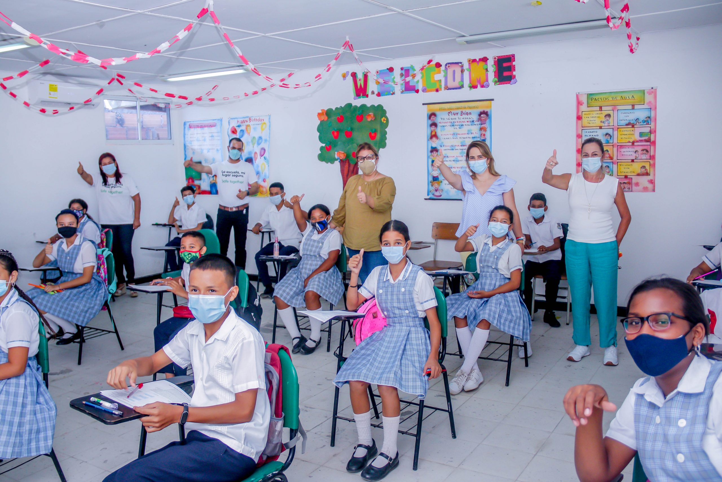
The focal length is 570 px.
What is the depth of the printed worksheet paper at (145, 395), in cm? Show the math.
Edge pixels: (105, 396), (183, 390)
Actual size across the view ≈ 26.0 cm
Size in the image = √((183 − 105)² + (396 − 390)²) = 78 px
Distance from the camera = focal length × actual size / size in the image = 570 × 26.0 / 78 = 190.0 cm
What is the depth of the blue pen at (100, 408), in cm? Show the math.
Edge pixels: (82, 402), (122, 414)
Actual size across the view ≈ 12.7 cm
Size in the image = √((122 − 82)² + (414 − 402)²) = 42 px
Distance from the camera = focal length × actual size / size in the image = 570 × 12.7 / 42 = 172.4 cm
